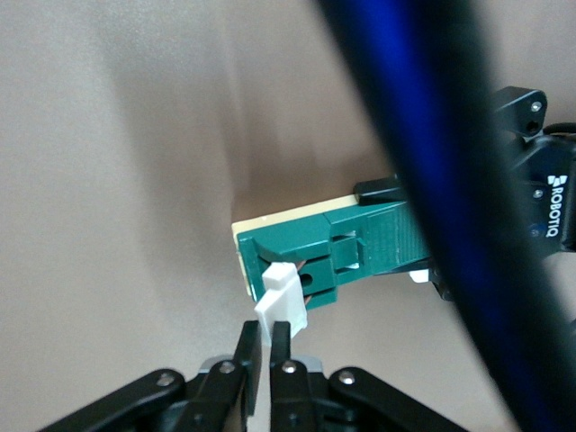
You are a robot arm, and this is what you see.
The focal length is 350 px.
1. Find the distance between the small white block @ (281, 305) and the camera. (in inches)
6.3
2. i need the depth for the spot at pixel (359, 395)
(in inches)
4.0
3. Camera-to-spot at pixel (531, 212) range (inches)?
8.0
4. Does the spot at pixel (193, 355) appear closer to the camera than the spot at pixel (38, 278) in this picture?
No.
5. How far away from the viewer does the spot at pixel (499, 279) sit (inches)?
6.9
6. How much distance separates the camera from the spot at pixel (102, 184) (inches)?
7.3
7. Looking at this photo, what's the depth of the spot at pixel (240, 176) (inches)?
8.0
